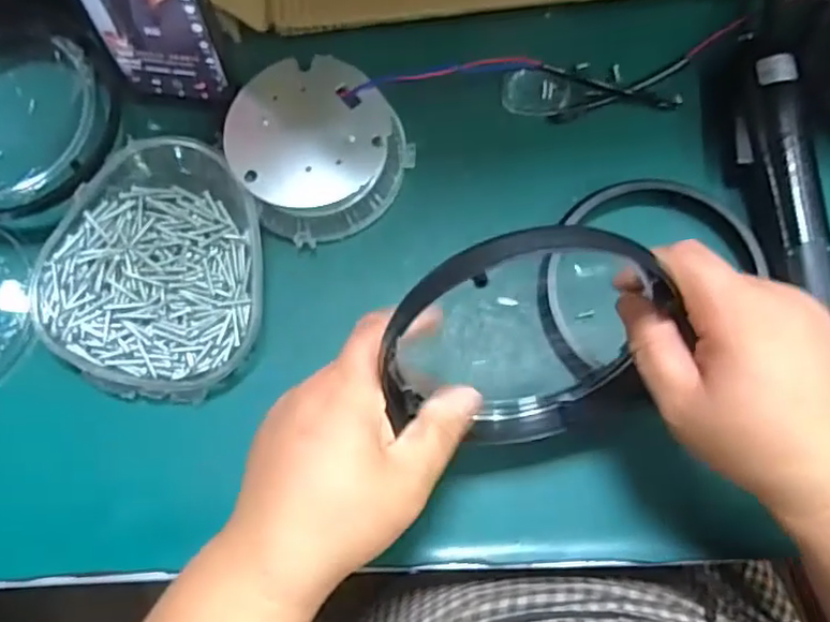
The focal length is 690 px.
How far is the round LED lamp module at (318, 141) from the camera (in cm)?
42.9
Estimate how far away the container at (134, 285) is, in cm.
42.4
